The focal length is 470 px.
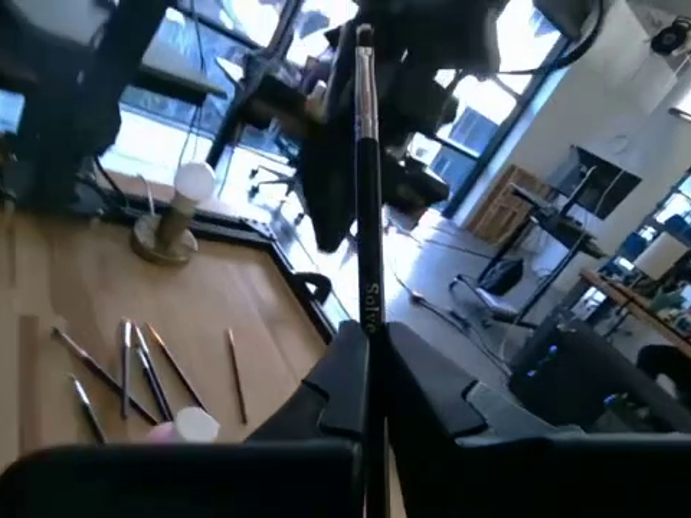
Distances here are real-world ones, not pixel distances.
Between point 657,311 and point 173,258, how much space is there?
2.980 meters

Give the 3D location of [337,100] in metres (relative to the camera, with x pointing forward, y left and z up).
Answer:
(0.342, 0.006, 0.117)

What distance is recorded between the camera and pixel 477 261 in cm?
511.3

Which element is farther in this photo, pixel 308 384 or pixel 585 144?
pixel 585 144

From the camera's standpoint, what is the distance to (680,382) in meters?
2.800

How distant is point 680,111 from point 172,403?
5827mm

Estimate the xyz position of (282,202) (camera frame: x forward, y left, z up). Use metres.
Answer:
(3.607, 0.486, 0.440)

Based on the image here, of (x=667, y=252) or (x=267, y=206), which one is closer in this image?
(x=667, y=252)

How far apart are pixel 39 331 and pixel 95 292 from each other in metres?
0.095

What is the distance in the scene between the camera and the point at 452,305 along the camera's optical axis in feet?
11.927

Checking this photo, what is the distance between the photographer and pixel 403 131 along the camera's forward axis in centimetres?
34.1

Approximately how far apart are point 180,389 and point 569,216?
3.404m

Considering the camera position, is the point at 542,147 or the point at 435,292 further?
the point at 542,147

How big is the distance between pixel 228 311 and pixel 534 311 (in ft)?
12.005

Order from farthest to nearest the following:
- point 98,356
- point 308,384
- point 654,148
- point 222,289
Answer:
1. point 654,148
2. point 222,289
3. point 98,356
4. point 308,384

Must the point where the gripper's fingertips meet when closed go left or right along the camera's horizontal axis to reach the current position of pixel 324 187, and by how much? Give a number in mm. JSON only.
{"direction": "left", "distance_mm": 24}

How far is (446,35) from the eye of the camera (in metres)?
0.339

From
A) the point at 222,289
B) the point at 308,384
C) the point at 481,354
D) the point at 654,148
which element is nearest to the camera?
the point at 308,384

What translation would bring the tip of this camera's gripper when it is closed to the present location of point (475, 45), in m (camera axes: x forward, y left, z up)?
(0.227, -0.085, 0.172)

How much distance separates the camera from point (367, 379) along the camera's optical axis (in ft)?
0.252

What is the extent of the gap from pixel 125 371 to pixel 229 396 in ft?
0.384

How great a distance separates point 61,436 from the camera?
39.6cm

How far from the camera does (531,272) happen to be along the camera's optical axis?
13.792ft

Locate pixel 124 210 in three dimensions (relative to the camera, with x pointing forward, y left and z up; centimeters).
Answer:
(71.1, 34.1, 7.5)

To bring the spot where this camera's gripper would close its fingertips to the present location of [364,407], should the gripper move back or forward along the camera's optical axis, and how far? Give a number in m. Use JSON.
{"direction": "back", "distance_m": 0.042}

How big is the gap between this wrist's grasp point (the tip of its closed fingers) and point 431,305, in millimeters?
3379

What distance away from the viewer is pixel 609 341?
2.908m
